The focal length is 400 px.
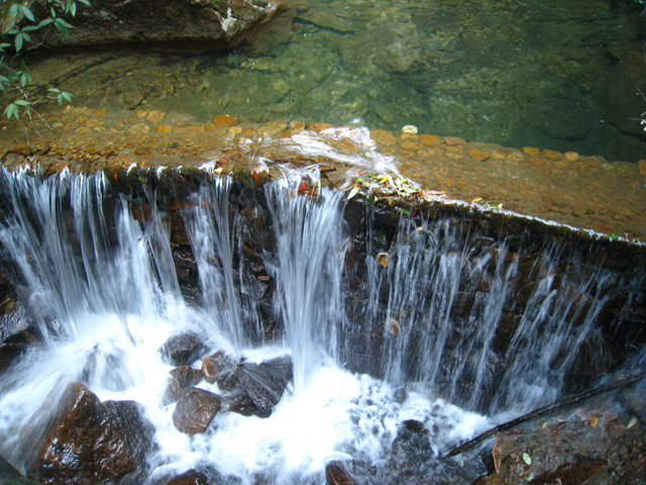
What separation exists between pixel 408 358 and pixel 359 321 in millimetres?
559

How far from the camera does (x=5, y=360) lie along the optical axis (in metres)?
3.95

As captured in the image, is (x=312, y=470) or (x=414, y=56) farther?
(x=414, y=56)

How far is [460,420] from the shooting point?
11.9 feet

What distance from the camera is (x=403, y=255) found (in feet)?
10.8

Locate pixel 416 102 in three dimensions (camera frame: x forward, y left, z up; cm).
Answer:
(467, -109, 164)

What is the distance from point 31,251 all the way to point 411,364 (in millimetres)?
3973

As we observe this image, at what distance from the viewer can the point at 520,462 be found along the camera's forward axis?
2.86 m

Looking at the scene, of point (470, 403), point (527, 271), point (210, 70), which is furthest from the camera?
point (210, 70)

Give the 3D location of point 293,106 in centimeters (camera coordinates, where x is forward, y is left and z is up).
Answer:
(457, 34, 155)

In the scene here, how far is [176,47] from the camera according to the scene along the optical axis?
5.59 meters

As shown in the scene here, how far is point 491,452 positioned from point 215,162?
3361 millimetres

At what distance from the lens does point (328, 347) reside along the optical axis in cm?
403

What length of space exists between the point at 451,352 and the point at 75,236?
375cm

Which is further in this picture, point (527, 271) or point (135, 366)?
point (135, 366)

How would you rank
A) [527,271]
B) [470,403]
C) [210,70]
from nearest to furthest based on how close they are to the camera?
[527,271] < [470,403] < [210,70]

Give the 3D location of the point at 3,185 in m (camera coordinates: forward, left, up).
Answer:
(3.90, 3.13, 0.56)

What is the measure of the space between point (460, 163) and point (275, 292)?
6.96 feet

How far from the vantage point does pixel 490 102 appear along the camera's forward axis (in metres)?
4.63

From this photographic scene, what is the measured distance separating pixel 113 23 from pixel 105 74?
3.01 feet

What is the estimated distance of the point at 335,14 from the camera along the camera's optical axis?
19.9ft

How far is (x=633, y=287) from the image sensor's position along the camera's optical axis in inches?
116

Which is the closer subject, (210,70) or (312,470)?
(312,470)
